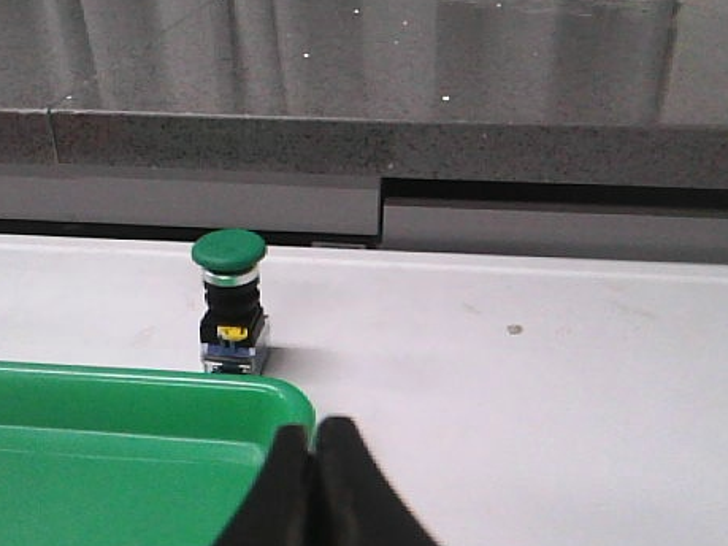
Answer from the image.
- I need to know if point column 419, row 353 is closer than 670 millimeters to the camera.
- Yep.
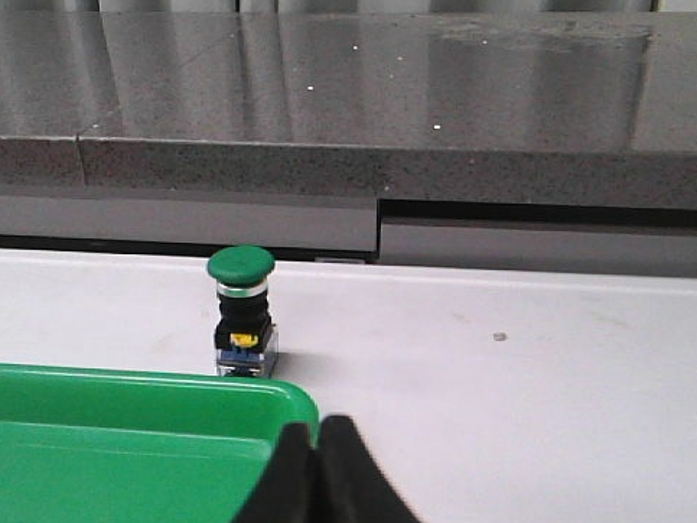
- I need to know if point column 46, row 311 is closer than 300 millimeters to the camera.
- Nope.
